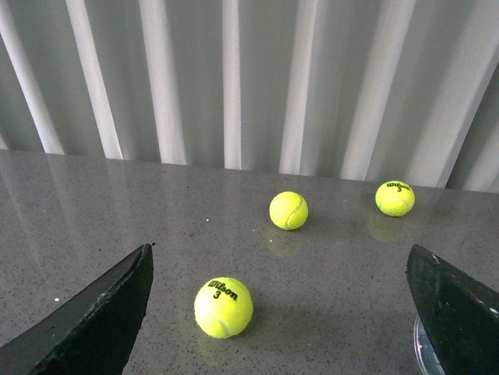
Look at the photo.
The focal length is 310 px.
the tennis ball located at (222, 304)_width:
67 millimeters
